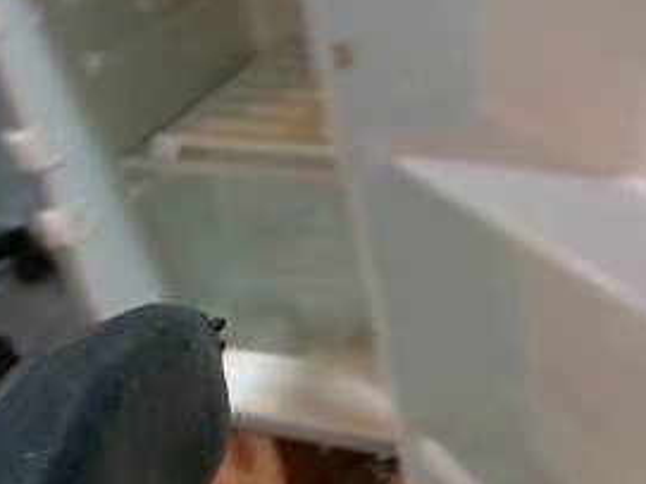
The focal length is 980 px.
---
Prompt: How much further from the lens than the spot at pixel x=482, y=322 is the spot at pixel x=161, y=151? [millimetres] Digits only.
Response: 363

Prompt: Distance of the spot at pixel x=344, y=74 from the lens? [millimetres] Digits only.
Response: 537

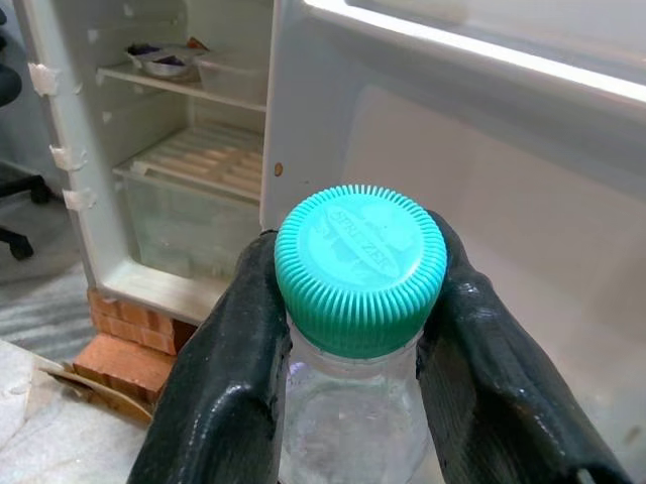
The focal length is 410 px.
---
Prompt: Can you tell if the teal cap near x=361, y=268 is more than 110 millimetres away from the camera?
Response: nope

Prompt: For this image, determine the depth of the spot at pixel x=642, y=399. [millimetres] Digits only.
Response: 249

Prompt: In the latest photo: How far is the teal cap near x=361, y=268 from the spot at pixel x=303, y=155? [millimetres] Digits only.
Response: 335

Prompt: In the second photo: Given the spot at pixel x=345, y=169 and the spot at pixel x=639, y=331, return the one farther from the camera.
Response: spot at pixel x=345, y=169

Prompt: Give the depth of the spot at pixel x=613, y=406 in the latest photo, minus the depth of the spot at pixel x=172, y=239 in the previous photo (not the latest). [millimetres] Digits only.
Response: -741

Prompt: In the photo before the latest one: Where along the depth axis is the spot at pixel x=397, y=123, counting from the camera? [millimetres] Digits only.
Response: 551

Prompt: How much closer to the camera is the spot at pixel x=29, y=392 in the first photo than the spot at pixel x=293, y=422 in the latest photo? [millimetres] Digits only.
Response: 25

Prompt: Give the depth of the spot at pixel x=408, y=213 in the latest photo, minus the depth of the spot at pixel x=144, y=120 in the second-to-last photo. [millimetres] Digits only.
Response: -919

